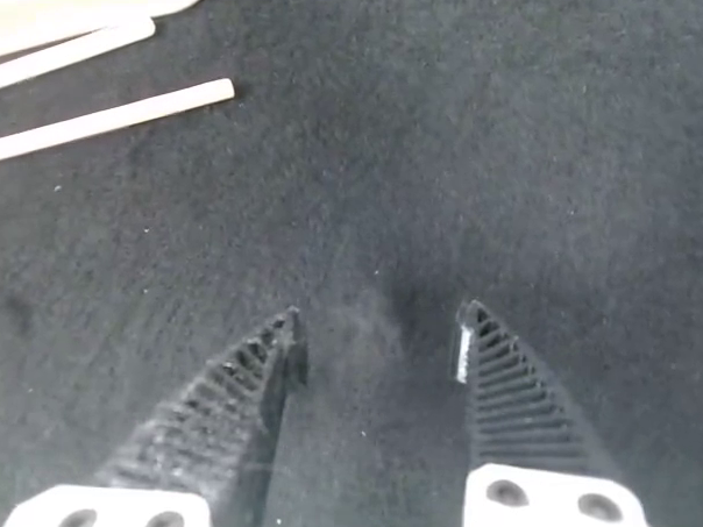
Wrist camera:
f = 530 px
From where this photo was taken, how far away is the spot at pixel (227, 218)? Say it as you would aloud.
one hundred sixty-eight millimetres

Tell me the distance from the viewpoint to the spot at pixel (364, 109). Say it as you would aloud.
one hundred sixty-nine millimetres

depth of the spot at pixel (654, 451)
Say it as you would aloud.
one hundred fifty-two millimetres

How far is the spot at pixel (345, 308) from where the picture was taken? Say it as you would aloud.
one hundred sixty-three millimetres

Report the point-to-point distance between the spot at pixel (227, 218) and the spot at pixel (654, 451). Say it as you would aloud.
one hundred forty-four millimetres

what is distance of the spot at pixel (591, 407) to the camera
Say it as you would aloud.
one hundred fifty-five millimetres

